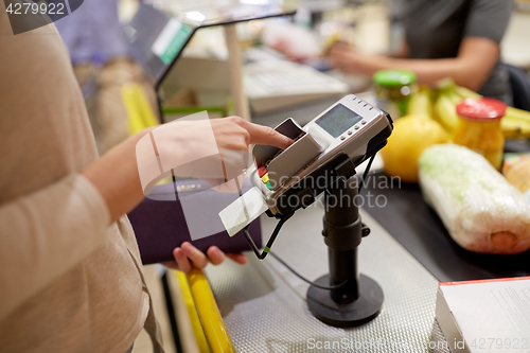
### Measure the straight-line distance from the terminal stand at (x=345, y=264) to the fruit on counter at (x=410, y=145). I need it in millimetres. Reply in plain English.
Close to 331 millimetres.

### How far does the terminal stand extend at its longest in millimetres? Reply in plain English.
187 millimetres end to end.

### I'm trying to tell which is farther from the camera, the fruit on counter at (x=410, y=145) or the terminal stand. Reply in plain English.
The fruit on counter is more distant.

